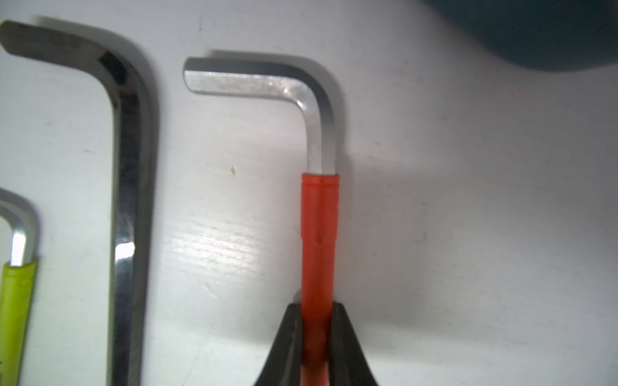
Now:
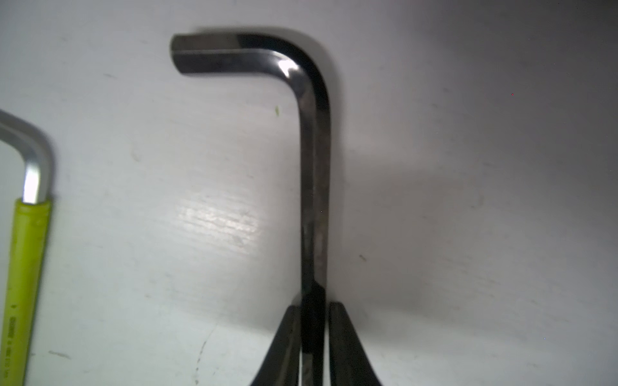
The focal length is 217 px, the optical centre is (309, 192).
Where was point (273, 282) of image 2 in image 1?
[266, 302]
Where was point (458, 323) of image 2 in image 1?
[449, 330]
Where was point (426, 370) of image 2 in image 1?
[425, 381]
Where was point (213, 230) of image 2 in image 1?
[206, 256]
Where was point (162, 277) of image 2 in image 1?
[162, 305]
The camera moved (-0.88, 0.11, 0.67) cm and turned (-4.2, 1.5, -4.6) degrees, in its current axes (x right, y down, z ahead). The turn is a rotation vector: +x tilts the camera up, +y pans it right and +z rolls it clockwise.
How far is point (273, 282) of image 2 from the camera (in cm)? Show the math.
Same point in image 1: (266, 302)
Lens distortion: small, but non-square pixels can throw off triangulation
Depth ≈ 7.9 cm
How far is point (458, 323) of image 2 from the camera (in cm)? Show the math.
Same point in image 1: (449, 330)
Lens distortion: small, but non-square pixels can throw off triangulation
Depth ≈ 8.7 cm
